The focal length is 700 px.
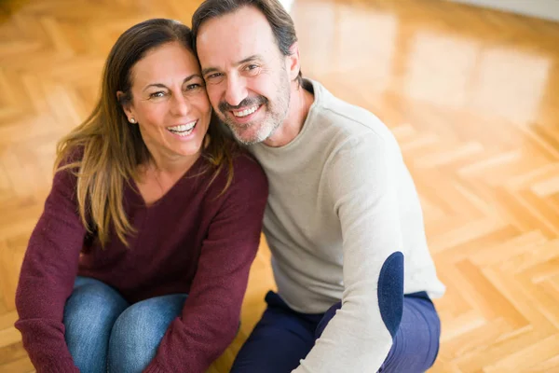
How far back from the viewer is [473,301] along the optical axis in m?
2.30

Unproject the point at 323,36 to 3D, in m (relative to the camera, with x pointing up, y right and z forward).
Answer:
(0.81, 0.24, 3.75)

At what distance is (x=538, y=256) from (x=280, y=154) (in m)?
1.19

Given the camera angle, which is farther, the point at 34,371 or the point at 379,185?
the point at 34,371

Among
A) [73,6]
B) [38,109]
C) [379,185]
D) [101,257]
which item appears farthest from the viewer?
[73,6]

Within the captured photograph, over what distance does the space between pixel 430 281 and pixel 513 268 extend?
683 millimetres

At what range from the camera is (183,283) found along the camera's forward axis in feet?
6.44

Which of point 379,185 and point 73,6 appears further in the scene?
point 73,6

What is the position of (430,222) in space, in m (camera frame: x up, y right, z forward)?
(-0.13, 0.57, 2.60)

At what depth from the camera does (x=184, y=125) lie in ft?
5.63

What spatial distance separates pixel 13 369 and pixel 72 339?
0.49 meters

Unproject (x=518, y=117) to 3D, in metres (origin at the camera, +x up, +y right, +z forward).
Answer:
(0.31, 1.07, 3.13)

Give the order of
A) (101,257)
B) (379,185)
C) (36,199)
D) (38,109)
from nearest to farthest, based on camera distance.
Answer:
(379,185) → (101,257) → (36,199) → (38,109)

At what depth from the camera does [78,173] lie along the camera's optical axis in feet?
5.87

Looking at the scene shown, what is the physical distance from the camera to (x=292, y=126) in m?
1.74

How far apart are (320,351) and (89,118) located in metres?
0.87

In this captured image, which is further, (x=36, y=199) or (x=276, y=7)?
(x=36, y=199)

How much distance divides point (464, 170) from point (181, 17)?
1859 millimetres

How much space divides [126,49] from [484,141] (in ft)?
5.98

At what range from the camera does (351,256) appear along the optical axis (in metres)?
1.55

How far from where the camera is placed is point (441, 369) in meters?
2.09

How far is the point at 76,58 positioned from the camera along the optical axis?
3.52 meters

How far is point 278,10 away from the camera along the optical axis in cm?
169
